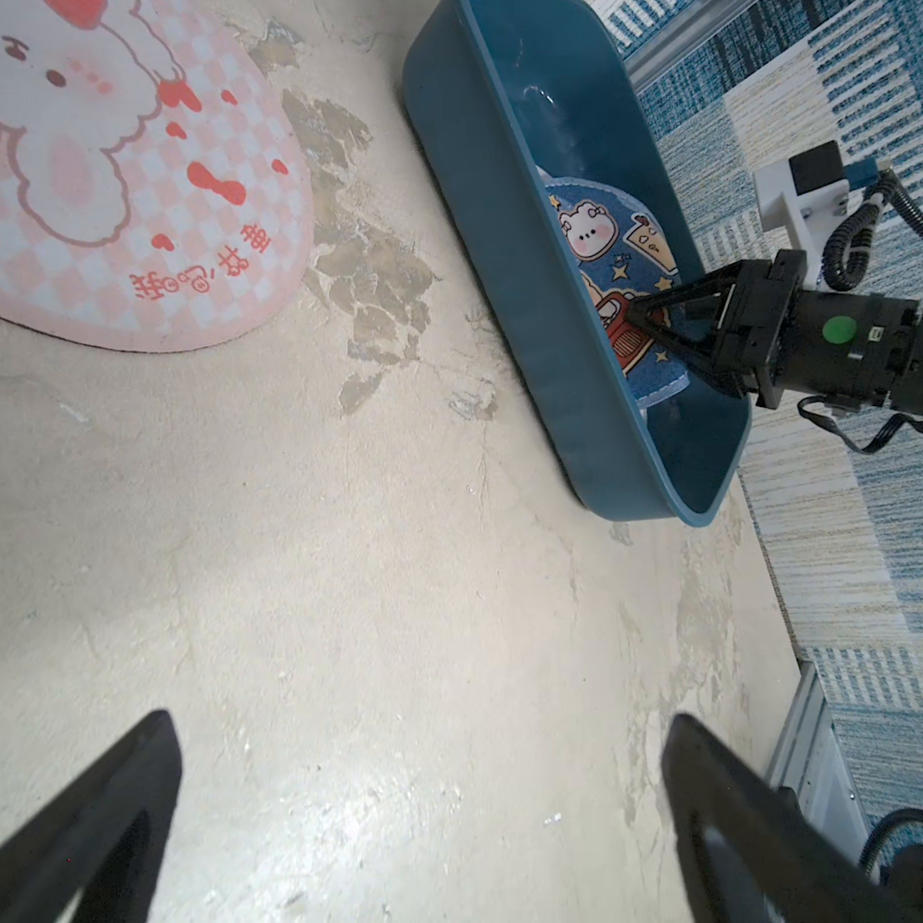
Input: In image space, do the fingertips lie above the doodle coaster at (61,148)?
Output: No.
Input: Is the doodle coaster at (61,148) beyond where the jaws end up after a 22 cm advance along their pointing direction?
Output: no
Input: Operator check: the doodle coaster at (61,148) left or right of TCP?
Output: Going by the photo, left.
